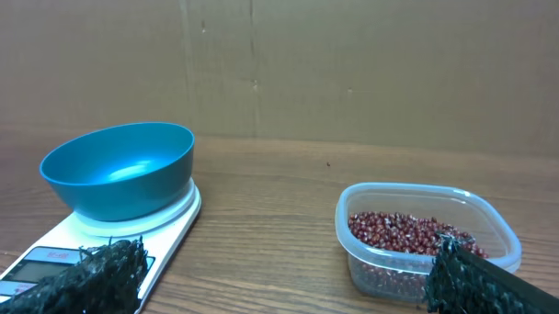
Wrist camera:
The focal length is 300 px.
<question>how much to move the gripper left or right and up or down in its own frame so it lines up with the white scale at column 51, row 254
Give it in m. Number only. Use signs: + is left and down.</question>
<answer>0.255, 0.162</answer>
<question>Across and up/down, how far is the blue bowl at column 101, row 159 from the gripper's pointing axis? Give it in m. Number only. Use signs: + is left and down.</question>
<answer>0.264, 0.113</answer>
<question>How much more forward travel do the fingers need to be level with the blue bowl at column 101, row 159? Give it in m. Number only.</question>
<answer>0.291</answer>
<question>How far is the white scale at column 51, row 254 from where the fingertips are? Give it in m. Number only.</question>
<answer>0.344</answer>
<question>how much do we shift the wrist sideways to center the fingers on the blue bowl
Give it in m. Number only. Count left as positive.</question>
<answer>0.264</answer>
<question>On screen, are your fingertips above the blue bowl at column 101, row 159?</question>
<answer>no</answer>
